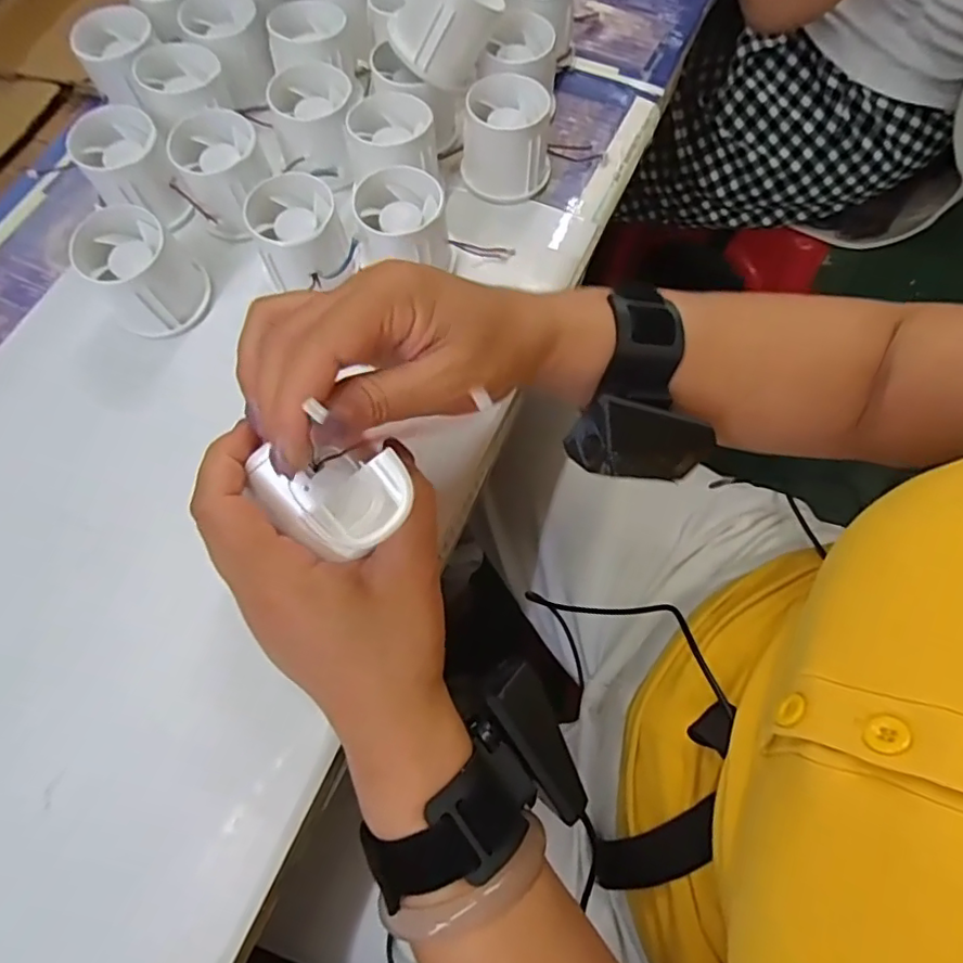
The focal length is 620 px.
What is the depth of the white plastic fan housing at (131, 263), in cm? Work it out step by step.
Edges: (87, 216), (193, 326)
Real size ≈ 8.9 cm
Size in pixels = √((193 - 87)² + (326 - 216)²) = 153 px
Distance = focal length · real size / size in pixels = 620 · 8.9 / 153 = 36.1 cm
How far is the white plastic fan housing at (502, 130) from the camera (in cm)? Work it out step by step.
Edges: (507, 72), (507, 203)
Real size ≈ 8.3 cm
Size in pixels = 203 - 72 = 131 px
Distance = focal length · real size / size in pixels = 620 · 8.3 / 131 = 39.3 cm
